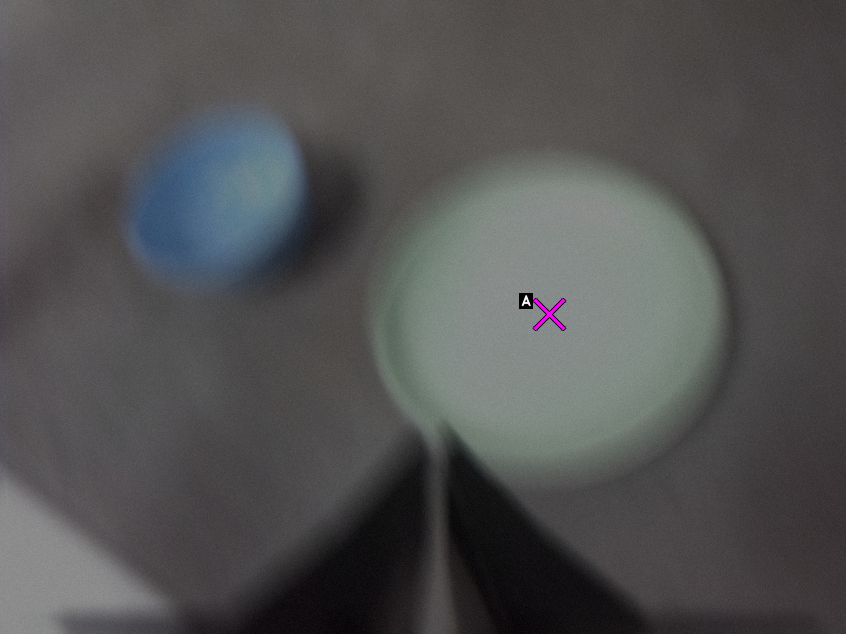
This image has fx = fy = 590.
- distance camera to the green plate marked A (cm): 36.9
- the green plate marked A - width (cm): 20.4
